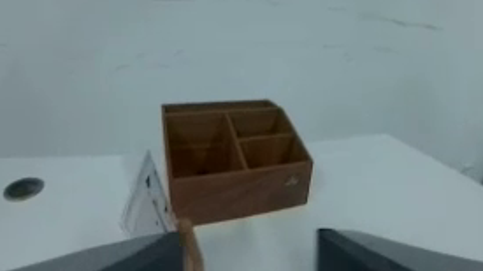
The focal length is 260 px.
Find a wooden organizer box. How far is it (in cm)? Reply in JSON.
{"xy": [236, 155], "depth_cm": 36.9}
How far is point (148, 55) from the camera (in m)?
0.64
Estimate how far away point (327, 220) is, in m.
0.35
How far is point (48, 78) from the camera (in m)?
0.58
